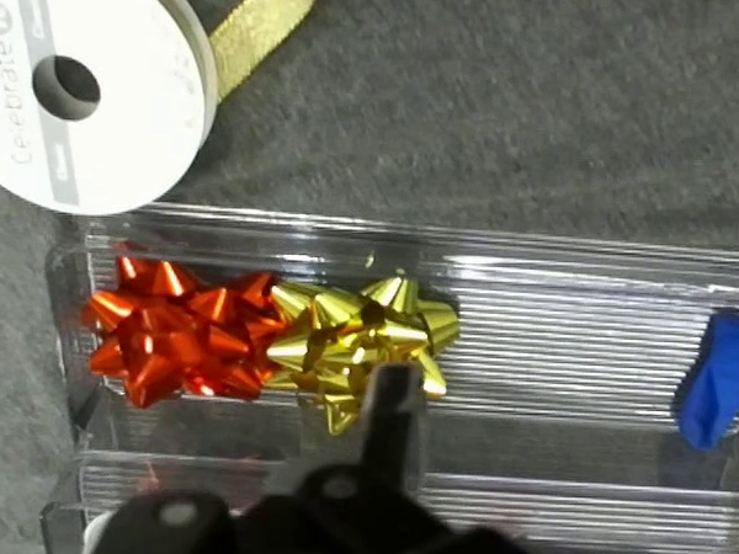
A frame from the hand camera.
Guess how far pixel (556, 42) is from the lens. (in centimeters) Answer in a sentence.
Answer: The camera is separated from pixel (556, 42) by 28.4cm.
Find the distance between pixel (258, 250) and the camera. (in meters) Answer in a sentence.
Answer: Pixel (258, 250) is at a depth of 0.329m.
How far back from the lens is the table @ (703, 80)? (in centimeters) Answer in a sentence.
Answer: Along the camera's viewing axis, the table @ (703, 80) is 28.3cm out.
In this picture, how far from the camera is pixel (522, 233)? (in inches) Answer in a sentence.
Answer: Along the camera's viewing axis, pixel (522, 233) is 12.4in out.
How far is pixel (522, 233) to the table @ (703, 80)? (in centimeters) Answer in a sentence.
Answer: The direct distance between pixel (522, 233) and the table @ (703, 80) works out to 8.0cm.
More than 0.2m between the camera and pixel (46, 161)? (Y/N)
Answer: Y.
